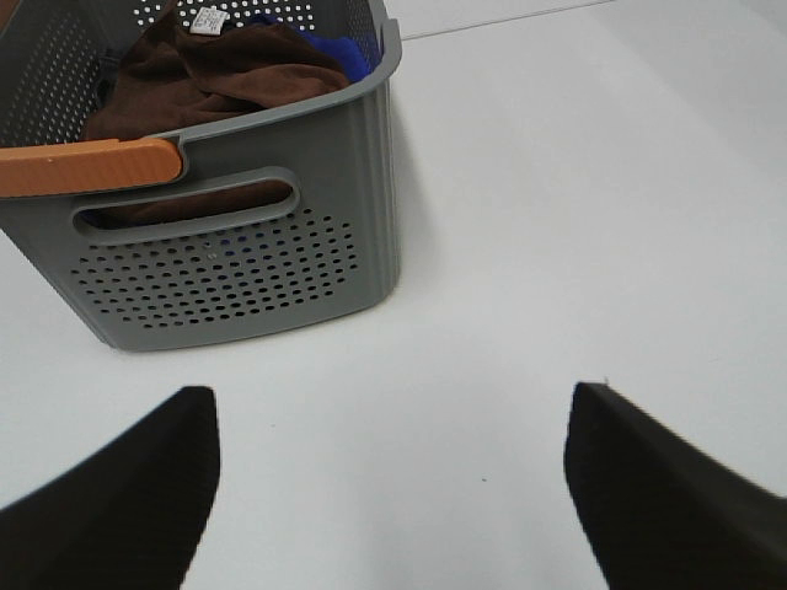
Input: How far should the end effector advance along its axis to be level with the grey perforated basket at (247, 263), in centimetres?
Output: Looks like 24.9 centimetres.
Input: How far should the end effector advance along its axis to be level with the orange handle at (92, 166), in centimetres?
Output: Looks like 18.8 centimetres.
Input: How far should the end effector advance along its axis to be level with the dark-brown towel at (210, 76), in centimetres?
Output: Looks like 42.1 centimetres.
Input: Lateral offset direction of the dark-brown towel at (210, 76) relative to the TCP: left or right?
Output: left
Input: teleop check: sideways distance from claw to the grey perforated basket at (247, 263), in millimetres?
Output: Just about 85 millimetres left.
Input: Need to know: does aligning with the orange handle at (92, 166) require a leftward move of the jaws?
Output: Yep.
